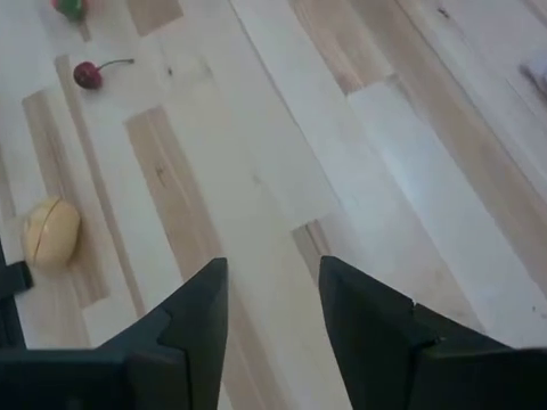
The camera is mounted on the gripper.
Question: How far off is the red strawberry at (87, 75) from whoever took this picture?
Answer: About 32.6 cm.

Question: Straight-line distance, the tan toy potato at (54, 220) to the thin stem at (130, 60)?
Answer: About 16.4 cm.

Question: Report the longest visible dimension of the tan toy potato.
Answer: About 5.5 cm.

